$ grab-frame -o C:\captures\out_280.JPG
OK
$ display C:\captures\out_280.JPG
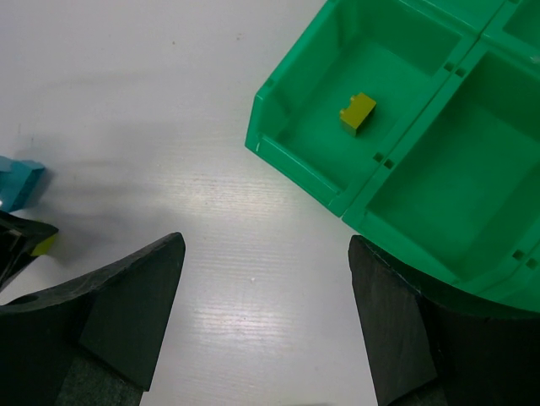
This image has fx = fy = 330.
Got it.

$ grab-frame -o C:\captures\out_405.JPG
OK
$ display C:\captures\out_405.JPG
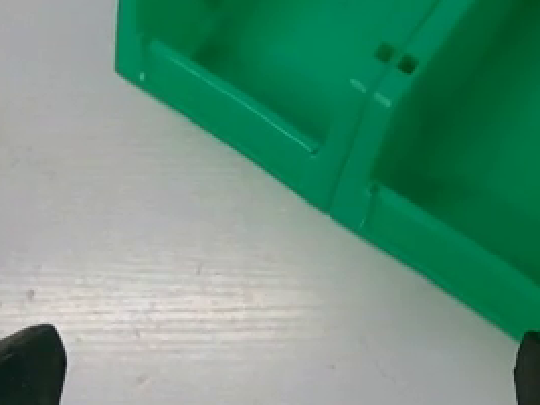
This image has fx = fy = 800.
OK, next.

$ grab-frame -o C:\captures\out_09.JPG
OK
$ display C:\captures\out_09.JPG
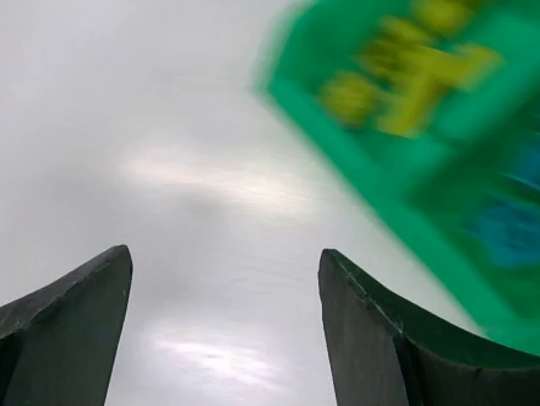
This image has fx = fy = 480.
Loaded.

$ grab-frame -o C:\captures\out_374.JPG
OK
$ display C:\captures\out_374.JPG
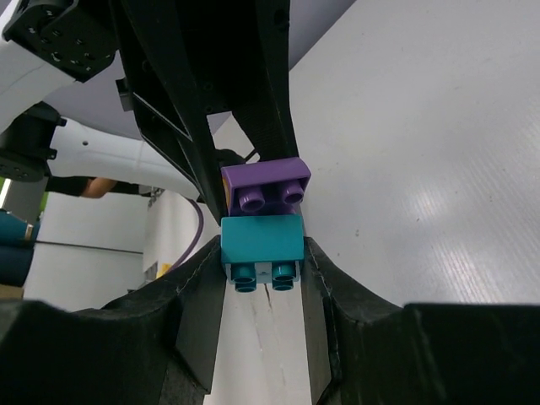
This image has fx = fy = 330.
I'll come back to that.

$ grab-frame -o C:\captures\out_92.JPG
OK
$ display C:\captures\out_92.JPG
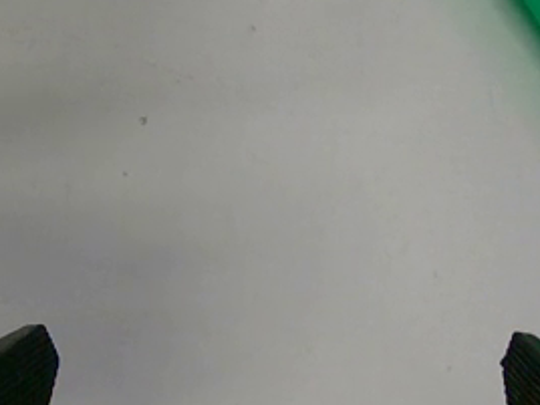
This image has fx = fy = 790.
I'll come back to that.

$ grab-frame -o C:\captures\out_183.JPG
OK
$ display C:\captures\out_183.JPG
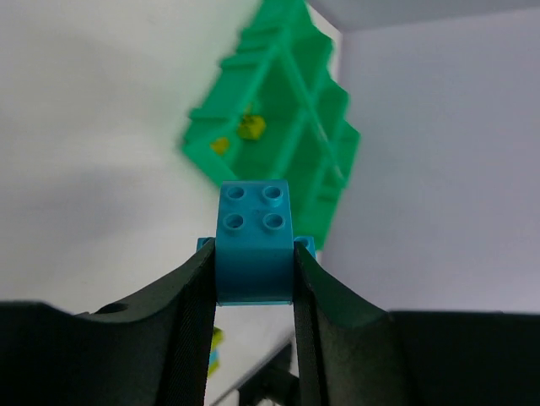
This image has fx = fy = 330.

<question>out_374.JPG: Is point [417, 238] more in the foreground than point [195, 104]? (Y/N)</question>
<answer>N</answer>
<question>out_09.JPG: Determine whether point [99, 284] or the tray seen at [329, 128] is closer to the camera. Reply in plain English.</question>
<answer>Point [99, 284] is nearer.</answer>
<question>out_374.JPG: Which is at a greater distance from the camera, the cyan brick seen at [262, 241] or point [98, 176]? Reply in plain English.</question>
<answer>Point [98, 176] is further.</answer>
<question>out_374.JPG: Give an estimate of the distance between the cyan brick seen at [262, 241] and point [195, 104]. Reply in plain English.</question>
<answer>Estimated: 60 millimeters.</answer>
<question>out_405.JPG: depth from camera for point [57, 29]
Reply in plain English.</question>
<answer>Around 415 millimeters.</answer>
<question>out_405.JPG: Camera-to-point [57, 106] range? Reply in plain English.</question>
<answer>The camera is 405 millimeters from point [57, 106].</answer>
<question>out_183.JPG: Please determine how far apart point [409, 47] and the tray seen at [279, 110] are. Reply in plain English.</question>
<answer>About 405 millimeters.</answer>
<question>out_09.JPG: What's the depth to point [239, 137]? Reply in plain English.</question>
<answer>Around 391 millimeters.</answer>
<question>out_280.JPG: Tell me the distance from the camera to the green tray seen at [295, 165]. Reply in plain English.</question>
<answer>310 millimeters or so.</answer>
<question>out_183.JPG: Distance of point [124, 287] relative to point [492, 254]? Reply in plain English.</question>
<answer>Somewhere around 704 millimeters.</answer>
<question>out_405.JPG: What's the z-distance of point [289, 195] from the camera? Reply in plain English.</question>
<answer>Approximately 367 millimeters.</answer>
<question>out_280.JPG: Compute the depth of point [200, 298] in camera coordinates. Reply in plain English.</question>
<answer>The camera is 362 millimeters from point [200, 298].</answer>
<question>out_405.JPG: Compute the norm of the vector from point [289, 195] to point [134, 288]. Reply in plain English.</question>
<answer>Looks like 85 millimeters.</answer>
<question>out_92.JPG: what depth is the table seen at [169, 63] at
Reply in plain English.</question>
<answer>The camera is 325 millimeters from the table seen at [169, 63].</answer>
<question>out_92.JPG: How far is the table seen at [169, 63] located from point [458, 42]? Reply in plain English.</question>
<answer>My estimate is 169 millimeters.</answer>
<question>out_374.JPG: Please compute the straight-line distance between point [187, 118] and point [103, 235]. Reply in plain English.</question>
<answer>Looks like 2606 millimeters.</answer>
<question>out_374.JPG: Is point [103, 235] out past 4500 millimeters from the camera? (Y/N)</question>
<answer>N</answer>
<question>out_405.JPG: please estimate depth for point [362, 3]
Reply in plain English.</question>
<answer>379 millimeters from the camera.</answer>
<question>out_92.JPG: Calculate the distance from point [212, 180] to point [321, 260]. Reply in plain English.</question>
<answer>I get 76 millimeters.</answer>
